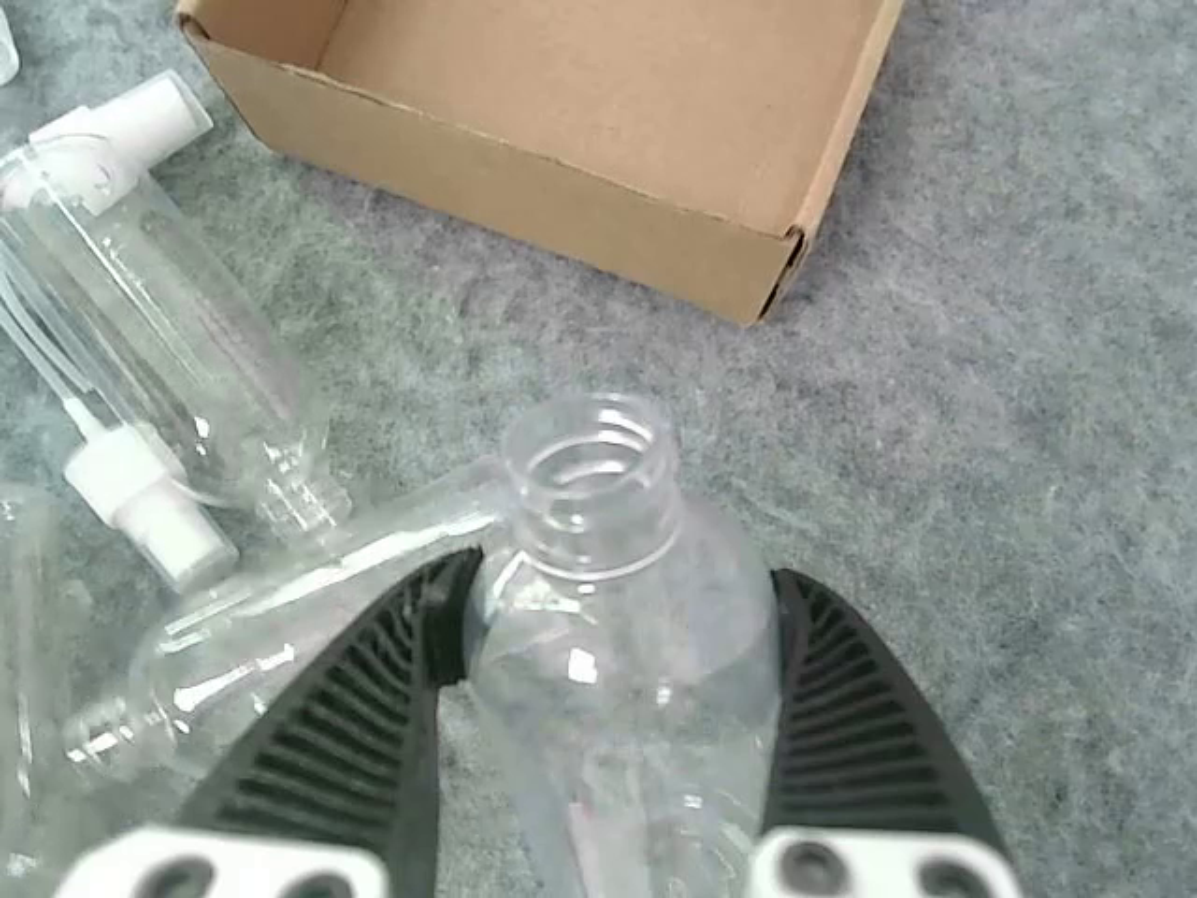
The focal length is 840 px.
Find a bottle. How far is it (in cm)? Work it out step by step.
Pixel: (621, 635)
Endpoints: (466, 646), (777, 646)
Span in the image = 777 − 466 = 311 px
True span ≈ 4.3 cm
Depth = focal length × true span / span in the image = 840 × 4.3 / 311 = 11.6 cm
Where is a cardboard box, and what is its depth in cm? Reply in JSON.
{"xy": [659, 141], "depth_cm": 24.5}
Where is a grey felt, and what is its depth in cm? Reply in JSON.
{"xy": [954, 431], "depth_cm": 22.7}
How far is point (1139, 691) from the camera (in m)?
0.212
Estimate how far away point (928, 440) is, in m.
0.227
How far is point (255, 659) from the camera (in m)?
0.208
